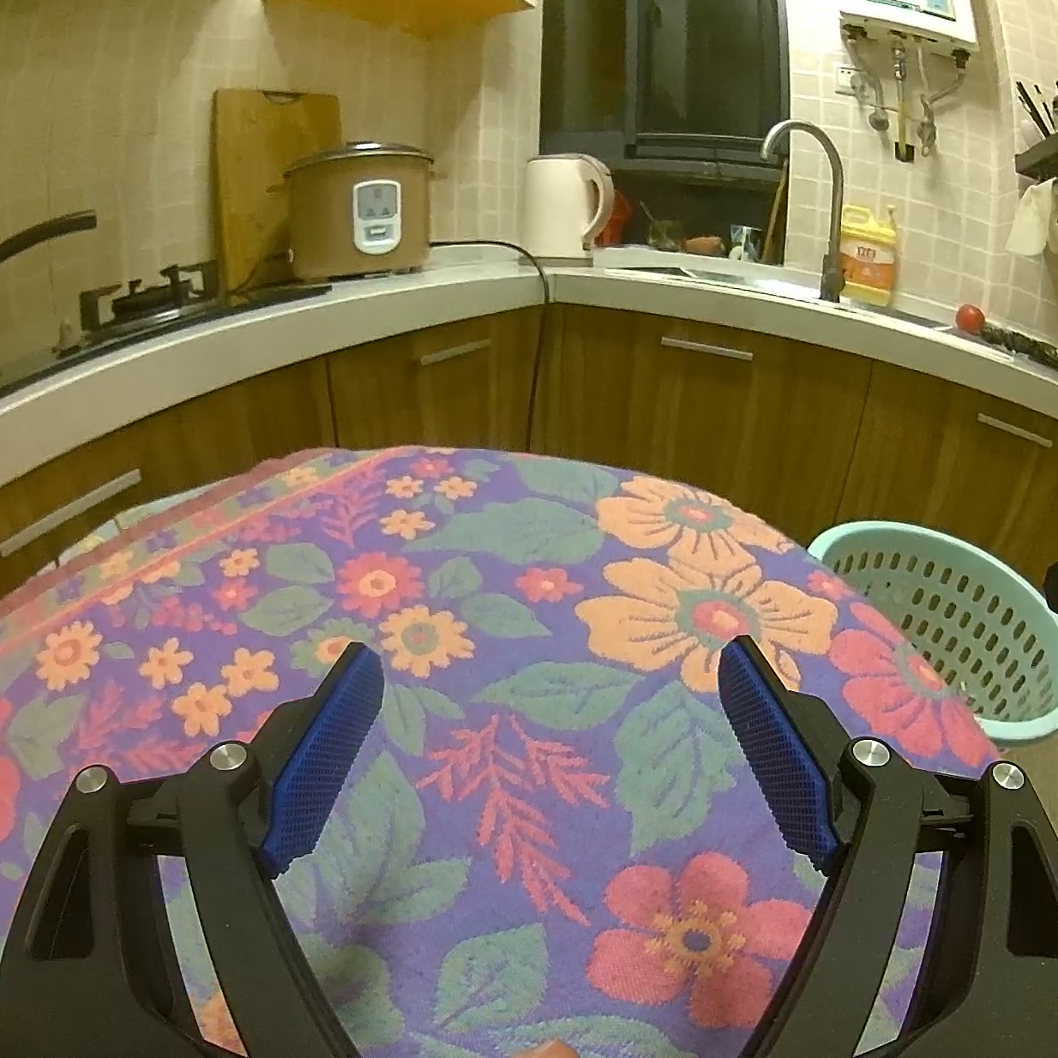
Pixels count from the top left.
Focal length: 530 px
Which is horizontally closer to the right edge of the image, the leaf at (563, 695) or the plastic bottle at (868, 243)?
the plastic bottle
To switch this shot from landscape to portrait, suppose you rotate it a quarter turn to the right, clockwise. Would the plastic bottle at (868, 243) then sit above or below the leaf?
below
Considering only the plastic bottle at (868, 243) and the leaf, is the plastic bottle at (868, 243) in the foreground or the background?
the background
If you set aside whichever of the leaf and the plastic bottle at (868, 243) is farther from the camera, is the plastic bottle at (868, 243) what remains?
no
